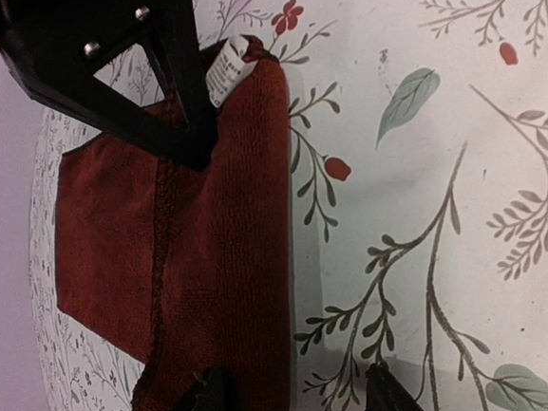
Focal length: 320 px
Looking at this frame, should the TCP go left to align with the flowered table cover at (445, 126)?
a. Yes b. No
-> b
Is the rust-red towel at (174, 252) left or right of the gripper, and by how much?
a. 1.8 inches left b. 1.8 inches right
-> a
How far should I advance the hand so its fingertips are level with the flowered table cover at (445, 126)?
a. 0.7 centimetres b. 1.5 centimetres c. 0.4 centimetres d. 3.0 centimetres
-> d
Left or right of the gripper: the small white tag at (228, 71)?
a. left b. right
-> a
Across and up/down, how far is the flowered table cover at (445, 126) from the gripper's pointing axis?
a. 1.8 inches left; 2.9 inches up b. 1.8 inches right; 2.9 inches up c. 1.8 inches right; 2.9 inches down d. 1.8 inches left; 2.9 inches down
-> b
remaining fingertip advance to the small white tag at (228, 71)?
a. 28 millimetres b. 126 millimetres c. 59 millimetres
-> c
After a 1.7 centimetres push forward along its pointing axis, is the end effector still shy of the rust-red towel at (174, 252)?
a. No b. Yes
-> b
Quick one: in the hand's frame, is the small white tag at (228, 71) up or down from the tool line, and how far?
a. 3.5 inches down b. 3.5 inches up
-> b
